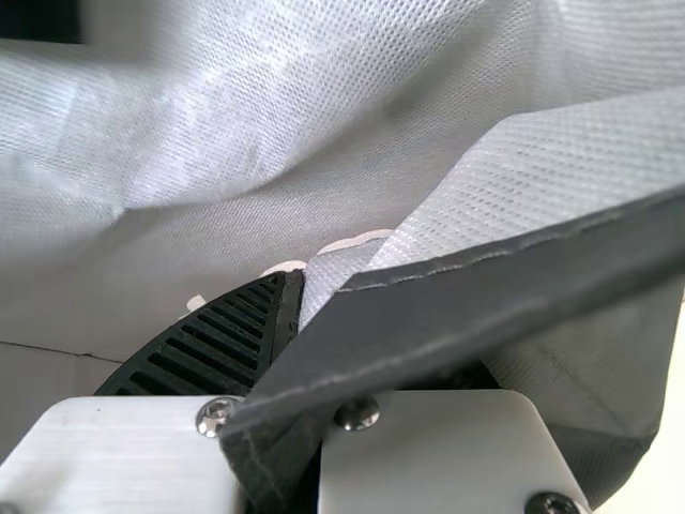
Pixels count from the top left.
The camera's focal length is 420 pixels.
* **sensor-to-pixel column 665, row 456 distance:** 29.3 cm
